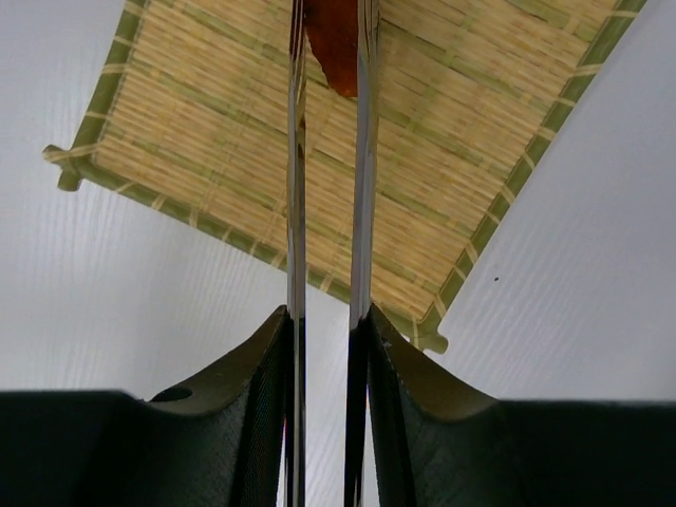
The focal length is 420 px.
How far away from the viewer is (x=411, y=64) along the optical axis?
0.198m

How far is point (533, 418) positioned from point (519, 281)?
21.2 cm

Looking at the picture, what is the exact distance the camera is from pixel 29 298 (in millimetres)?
258

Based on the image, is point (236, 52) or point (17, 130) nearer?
point (236, 52)

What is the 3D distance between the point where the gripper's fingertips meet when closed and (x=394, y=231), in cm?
8.5

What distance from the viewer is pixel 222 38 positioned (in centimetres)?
19.9

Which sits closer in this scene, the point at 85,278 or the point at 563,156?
the point at 563,156

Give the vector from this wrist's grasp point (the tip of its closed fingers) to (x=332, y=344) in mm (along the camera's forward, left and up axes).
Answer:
(100, 0, -33)

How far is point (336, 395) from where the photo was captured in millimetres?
260

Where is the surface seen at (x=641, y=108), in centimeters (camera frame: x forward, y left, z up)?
(19.5, -14.5, 7.1)

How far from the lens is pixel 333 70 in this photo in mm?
192

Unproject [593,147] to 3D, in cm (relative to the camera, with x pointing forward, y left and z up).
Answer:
(20.2, -12.6, 5.4)

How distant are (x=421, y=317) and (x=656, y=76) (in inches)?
6.22

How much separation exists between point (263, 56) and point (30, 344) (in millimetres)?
237

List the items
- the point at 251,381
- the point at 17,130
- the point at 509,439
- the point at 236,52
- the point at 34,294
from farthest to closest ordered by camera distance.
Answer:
the point at 34,294 > the point at 17,130 > the point at 236,52 > the point at 251,381 > the point at 509,439

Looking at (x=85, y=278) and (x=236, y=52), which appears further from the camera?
(x=85, y=278)

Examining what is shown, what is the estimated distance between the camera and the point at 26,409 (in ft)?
0.110

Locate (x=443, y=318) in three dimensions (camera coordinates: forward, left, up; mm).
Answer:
(239, -61, -35)

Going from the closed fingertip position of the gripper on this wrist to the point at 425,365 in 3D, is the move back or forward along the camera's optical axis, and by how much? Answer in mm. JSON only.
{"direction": "back", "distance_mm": 57}

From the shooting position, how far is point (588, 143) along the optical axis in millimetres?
202

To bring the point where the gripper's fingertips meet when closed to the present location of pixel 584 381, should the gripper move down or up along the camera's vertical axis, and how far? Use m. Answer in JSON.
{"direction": "down", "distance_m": 0.054}

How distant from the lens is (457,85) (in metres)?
0.198

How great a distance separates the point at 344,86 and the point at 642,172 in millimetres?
154

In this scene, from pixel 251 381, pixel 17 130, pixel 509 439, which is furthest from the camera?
pixel 17 130

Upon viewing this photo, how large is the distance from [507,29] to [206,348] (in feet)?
0.778

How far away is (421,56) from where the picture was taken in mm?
196

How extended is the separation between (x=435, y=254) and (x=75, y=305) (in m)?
0.221
